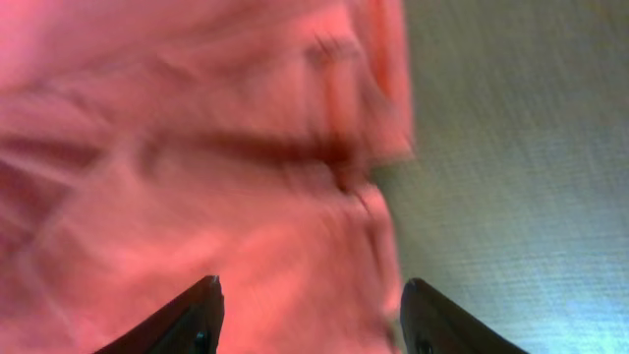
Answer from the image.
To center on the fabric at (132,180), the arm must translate left.
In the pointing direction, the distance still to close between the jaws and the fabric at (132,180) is 9.1 cm.
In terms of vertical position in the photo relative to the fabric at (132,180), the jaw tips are further down.
